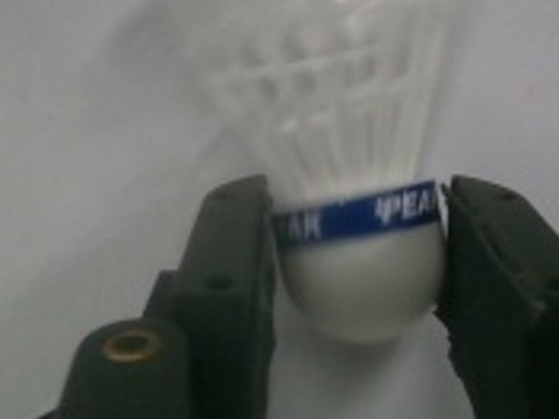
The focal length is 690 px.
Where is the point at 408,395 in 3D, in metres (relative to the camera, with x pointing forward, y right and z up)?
(0.112, 0.021, -0.030)

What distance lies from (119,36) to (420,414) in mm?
87

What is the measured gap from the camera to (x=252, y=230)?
0.089 metres

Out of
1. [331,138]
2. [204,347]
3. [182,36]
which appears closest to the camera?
[204,347]

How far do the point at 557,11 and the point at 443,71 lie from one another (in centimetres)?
4.0

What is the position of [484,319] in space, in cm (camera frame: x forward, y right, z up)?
(8.3, 2.5, -1.3)

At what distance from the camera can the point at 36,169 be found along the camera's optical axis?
0.383ft

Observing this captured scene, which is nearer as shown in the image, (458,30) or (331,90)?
(331,90)

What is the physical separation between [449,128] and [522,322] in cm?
7.2

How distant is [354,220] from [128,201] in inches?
1.76

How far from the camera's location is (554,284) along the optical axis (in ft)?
0.247

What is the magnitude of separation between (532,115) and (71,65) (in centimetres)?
9.4

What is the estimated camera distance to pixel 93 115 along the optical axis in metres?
0.123

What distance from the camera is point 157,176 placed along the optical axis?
12.1 cm

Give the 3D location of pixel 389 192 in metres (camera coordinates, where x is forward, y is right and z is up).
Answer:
(0.091, 0.015, 0.002)

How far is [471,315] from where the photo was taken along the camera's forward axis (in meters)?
0.087

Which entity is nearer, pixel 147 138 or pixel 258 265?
pixel 258 265

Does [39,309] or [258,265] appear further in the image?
[39,309]

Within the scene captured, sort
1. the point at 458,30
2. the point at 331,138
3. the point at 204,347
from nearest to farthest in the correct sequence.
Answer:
the point at 204,347
the point at 331,138
the point at 458,30

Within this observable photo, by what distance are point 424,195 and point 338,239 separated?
0.52 inches

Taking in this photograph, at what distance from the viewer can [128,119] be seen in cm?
12.4

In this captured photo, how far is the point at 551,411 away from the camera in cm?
7.5

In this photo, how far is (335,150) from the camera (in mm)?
96
